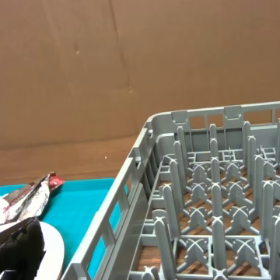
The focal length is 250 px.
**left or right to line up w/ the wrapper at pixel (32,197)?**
Left, that's it.

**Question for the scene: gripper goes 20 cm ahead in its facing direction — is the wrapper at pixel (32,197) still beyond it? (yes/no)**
Yes.

